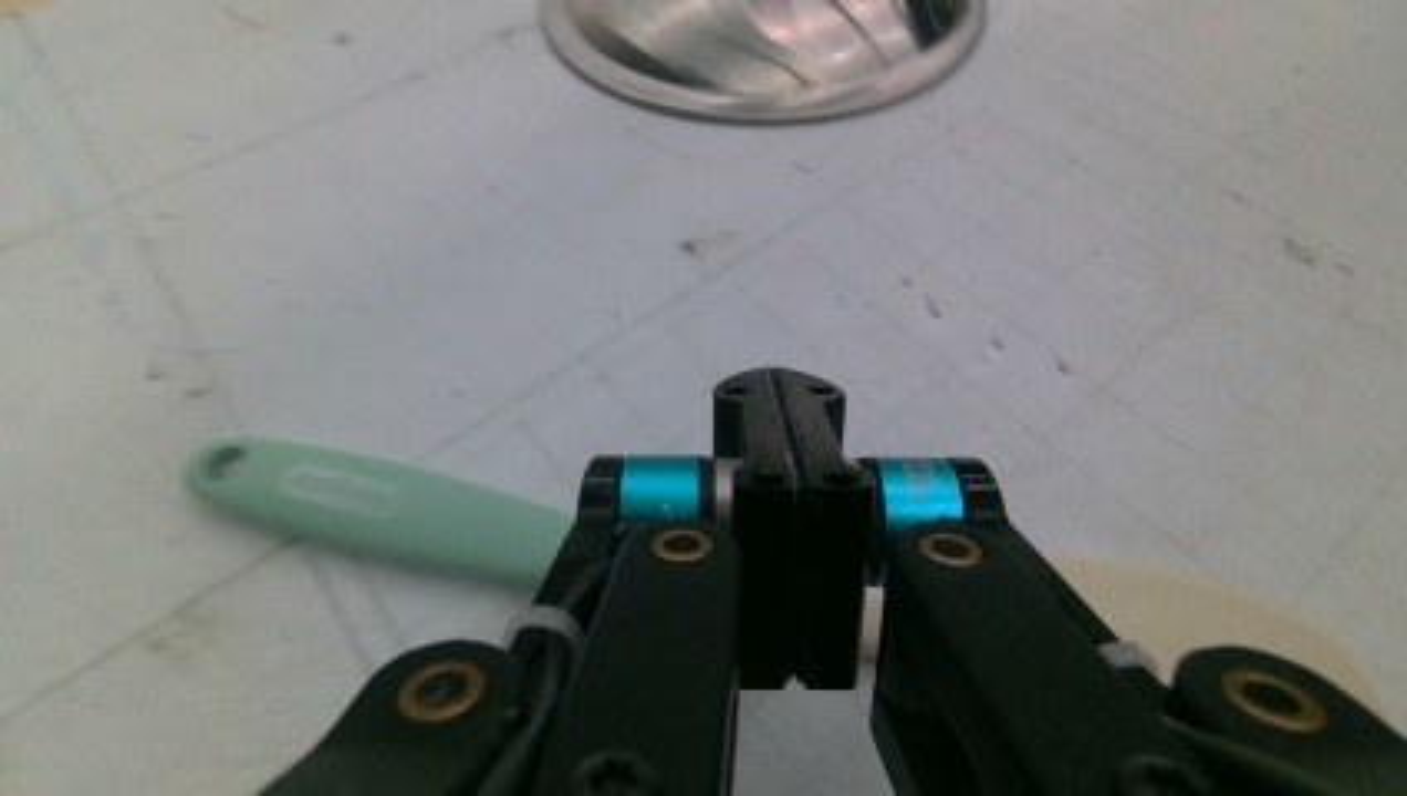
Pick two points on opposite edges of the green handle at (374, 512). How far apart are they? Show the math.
Actual size ≈ 1.8 cm
Edge pixels: (364, 553), (387, 463)
Apparent size = √((387 - 364)² + (553 - 463)²) = 93 px
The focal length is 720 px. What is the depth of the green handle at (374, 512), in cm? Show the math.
Depth = focal length × actual size / apparent size = 720 × 1.8 / 93 = 13.9 cm
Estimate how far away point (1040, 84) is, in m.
0.217
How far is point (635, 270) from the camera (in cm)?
17.5
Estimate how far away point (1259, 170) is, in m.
0.192
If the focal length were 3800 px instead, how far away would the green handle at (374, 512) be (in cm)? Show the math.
Depth = focal length × actual size / apparent size = 3800 × 1.8 / 93 = 73.5 cm
